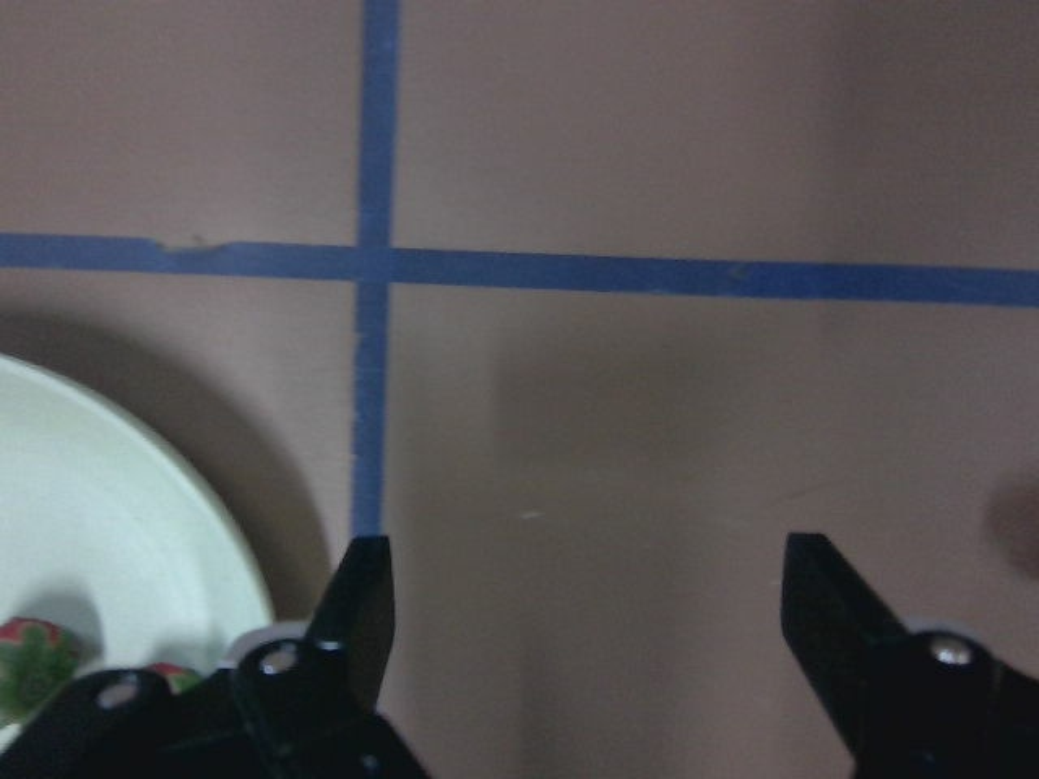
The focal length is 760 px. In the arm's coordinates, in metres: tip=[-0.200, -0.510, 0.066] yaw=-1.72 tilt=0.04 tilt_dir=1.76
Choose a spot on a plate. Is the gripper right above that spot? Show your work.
Plate: pixel (124, 552)
Going straight down, the gripper lands at: (585, 471)
Error right in the image ≈ -0.140 m
Error up in the image ≈ -0.025 m
Image right, in the arm's axes = (cos(yaw), sin(yaw)) = (cos(-1.72), sin(-1.72)) = (-0.149, -0.989)
Image up, in the arm's axes = (-sin(yaw), cos(yaw)) = (0.989, -0.149)
Move = error right × image right + error up × image up = -0.140 × (-0.149, -0.989) + (-0.025) × (0.989, -0.149) = (-0.004, 0.142) m
New position = tip + move = (-0.200, -0.510) + (-0.004, 0.142) = (-0.204, -0.368) m
Distance to move = √((-0.004)² + 0.142²) = 0.142 m
Lined up (within 0.02 m)? 0.142 ≥ 0.02, so no
